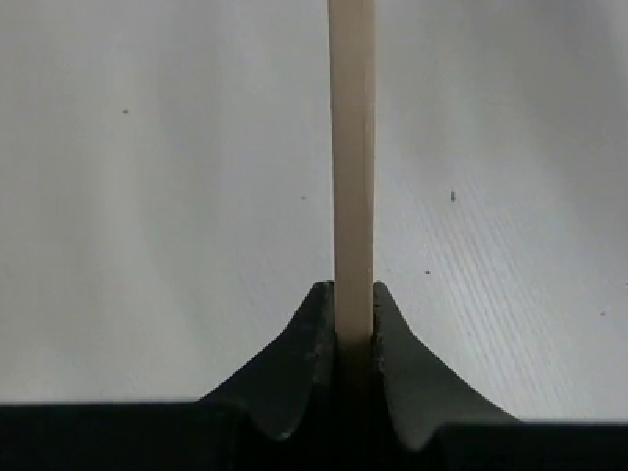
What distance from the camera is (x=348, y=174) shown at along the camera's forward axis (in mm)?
103

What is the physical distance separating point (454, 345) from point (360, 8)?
0.291 m

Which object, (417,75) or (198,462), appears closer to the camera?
(198,462)

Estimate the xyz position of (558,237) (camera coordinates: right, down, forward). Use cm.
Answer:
(15.0, 0.1, 36.8)

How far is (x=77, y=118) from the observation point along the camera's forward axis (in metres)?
0.344

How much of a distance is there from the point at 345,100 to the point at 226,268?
25.6cm

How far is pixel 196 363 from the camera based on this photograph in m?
0.341

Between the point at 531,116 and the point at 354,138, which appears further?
the point at 531,116

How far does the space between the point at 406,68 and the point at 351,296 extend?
11.21 inches

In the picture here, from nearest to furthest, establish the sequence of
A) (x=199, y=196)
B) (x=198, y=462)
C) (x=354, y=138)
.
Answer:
1. (x=198, y=462)
2. (x=354, y=138)
3. (x=199, y=196)

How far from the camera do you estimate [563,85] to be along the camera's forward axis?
376mm

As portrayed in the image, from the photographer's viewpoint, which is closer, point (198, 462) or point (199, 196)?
point (198, 462)

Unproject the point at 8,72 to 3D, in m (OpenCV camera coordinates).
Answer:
(-0.168, -0.090, 0.342)

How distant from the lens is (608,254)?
37.1 cm

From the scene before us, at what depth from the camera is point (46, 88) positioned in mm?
343

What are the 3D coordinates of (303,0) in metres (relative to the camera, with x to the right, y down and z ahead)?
(-0.006, -0.141, 0.362)

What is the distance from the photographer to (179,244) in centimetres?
34.5

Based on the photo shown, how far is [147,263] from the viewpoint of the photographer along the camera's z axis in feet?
1.122

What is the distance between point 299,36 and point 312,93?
1.37 inches

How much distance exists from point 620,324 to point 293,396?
0.347 m

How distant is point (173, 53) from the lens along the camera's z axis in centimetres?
35.2

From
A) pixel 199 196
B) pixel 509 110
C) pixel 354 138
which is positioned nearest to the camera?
pixel 354 138

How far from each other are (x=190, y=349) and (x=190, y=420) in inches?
12.44
